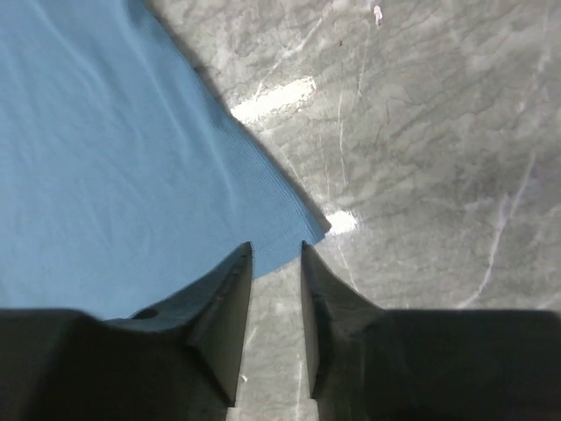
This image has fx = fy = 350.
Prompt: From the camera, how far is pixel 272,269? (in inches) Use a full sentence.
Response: Pixel 272,269 sits 9.1in from the camera.

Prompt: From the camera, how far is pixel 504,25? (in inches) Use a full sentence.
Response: Pixel 504,25 sits 5.9in from the camera.

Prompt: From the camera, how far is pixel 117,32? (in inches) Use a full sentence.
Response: Pixel 117,32 sits 8.5in from the camera.

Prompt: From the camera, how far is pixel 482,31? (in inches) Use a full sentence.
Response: Pixel 482,31 sits 6.1in from the camera.

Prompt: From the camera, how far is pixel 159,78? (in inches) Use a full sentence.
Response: Pixel 159,78 sits 8.5in from the camera.

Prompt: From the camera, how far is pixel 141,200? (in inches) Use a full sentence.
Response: Pixel 141,200 sits 9.9in from the camera.

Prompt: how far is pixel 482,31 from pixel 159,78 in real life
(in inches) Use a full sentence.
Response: Taking depth into account, pixel 159,78 and pixel 482,31 are 7.1in apart.

